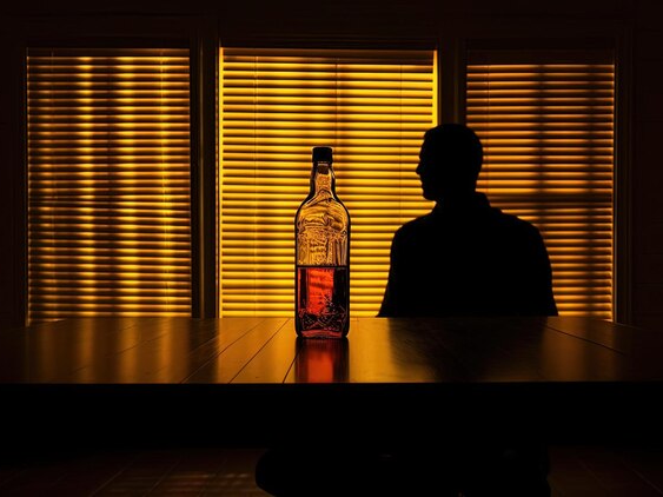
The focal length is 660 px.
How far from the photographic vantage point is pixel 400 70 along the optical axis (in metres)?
3.11

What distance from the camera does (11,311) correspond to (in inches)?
123

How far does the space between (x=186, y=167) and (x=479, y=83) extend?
1.43m

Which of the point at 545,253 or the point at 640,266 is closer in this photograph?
the point at 545,253

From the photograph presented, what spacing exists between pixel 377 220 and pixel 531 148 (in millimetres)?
807

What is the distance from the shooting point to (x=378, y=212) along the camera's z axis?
3.13 metres

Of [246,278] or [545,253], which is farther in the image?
[246,278]

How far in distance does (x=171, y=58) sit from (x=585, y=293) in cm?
224

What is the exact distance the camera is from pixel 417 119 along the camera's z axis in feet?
10.3

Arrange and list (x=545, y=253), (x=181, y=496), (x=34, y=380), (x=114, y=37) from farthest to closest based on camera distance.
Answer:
(x=114, y=37), (x=181, y=496), (x=545, y=253), (x=34, y=380)

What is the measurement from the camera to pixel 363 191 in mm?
3121

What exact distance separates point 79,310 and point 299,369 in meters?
2.56

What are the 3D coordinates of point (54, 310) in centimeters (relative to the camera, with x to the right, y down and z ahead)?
(-131, 29, 314)

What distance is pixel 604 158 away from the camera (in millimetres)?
3139

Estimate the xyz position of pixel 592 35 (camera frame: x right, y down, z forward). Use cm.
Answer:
(122, -99, 309)

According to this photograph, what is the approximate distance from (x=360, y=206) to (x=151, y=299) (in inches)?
42.7

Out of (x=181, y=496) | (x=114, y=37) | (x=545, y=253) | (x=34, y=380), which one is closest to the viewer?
(x=34, y=380)

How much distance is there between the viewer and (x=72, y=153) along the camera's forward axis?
3116 mm

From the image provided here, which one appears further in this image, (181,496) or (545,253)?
(181,496)

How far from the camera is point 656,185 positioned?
10.2 feet

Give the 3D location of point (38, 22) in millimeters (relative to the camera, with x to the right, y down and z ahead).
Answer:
(-1350, -1038, 3056)

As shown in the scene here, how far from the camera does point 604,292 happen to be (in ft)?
10.3

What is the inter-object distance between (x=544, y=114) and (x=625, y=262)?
31.0 inches
